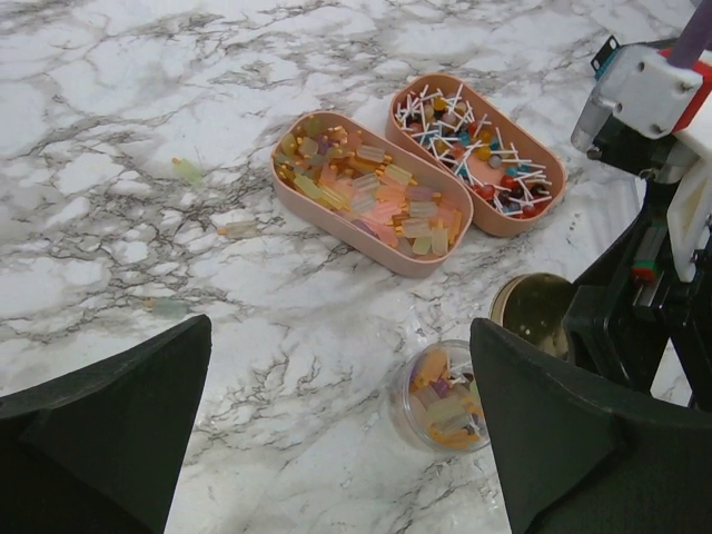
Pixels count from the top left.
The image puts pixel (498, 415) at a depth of 0.120 m.
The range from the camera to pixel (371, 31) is 0.532 m.
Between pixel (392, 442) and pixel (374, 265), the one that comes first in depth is pixel (392, 442).
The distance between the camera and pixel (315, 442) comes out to 0.352 m.
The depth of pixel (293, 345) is 0.378 m.
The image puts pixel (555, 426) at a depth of 0.086 m.
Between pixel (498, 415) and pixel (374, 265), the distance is 0.301 m.
